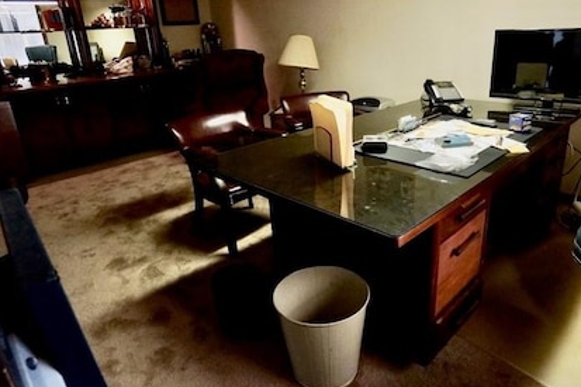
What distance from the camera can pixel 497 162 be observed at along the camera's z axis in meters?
1.39

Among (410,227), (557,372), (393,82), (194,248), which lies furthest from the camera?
(393,82)

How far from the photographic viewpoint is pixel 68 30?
13.7 ft

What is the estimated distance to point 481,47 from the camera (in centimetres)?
272

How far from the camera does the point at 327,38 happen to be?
3839 millimetres

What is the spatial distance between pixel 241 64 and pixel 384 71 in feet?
5.11

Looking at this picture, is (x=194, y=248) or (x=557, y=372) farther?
(x=194, y=248)

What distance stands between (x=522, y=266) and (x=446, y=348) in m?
0.81

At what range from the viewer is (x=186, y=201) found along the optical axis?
325cm

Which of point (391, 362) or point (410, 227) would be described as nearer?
point (410, 227)

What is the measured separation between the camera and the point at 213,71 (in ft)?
13.2

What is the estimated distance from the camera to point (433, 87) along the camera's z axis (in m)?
2.27

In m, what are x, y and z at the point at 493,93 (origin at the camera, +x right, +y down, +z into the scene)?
(1.26, -0.62, 2.24)

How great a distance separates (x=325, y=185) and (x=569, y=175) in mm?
2290

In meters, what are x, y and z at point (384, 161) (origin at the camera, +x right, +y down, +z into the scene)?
(0.39, -0.13, 1.53)

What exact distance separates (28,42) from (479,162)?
4.53 m

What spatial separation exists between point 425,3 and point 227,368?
291 cm

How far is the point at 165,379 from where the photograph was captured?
5.44ft

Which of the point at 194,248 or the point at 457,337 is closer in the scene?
the point at 457,337

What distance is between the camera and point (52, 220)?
10.3ft

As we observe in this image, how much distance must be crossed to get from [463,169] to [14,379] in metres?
1.31

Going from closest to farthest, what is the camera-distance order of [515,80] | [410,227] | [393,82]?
[410,227]
[515,80]
[393,82]

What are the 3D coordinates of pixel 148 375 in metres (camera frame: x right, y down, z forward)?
(-0.57, 0.73, 1.69)
